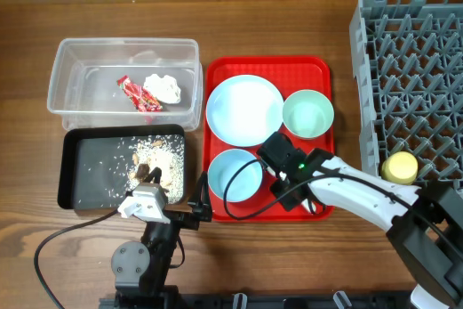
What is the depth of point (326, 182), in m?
0.589
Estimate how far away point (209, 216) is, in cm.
71.4
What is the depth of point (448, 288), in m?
0.454
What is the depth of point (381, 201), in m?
0.503
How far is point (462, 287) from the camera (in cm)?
46.0
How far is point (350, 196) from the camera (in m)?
0.545
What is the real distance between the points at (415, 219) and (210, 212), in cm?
36.9
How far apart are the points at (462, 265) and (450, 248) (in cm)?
2.3
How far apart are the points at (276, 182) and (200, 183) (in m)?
0.169
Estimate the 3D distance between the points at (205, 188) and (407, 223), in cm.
38.9
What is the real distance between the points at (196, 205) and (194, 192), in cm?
2.9
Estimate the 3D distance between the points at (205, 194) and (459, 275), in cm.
43.6
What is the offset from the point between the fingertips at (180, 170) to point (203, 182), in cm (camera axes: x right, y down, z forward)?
4.7, 2.1, -3.1
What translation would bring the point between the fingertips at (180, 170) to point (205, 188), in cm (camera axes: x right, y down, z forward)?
4.9, 3.1, -1.9
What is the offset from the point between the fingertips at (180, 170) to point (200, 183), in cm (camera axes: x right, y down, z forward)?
4.4, 2.2, -4.1
